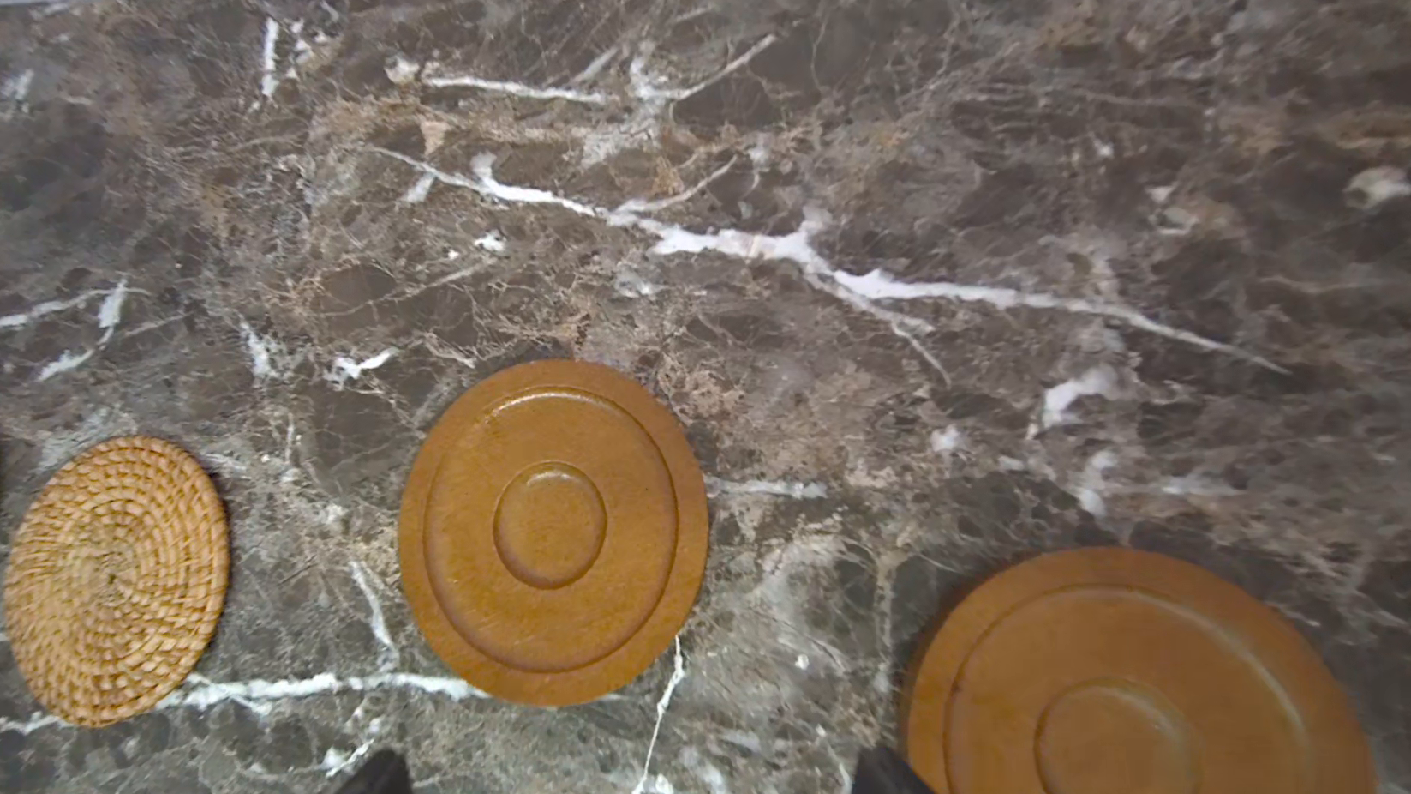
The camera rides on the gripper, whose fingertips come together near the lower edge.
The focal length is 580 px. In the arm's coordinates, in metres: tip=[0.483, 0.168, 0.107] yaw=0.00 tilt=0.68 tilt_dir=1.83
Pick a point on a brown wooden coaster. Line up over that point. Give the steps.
Brown wooden coaster: at (555, 491)
Spot straight below the gripper: (682, 673)
Offset right in the picture ≈ -0.042 m
Offset up in the picture ≈ 0.056 m
Picture right, in the arm's axes = (cos(yaw), sin(yaw)) = (cos(0.00), sin(0.00)) = (1.000, 0.000)
Picture up, in the arm's axes = (-sin(yaw), cos(yaw)) = (0.000, 1.000)
Move = offset right * picture right + offset up * picture up = -0.042 * (1.000, 0.000) + 0.056 * (0.000, 1.000) = (-0.042, 0.056) m
Target = tip + move = (0.483, 0.168) + (-0.042, 0.056) = (0.441, 0.224) m
Length of the move = sqrt((-0.042)^2 + 0.056^2) = 0.070 m
Lined up already (within 0.02 m)? 0.070 >= 0.02, so no
